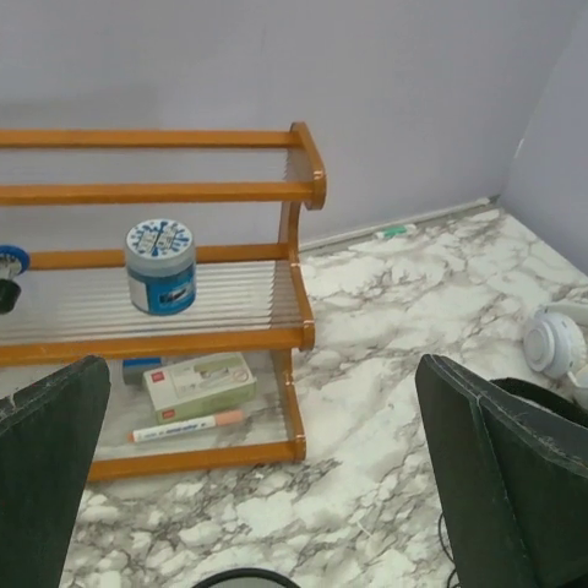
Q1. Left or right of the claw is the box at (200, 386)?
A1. left

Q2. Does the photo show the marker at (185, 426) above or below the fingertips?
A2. below

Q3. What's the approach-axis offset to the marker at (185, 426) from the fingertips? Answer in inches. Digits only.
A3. 7.1

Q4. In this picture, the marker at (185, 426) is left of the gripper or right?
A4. left

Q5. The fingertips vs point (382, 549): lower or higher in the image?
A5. higher

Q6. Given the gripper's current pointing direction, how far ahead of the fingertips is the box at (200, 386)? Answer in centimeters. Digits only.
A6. 21.6

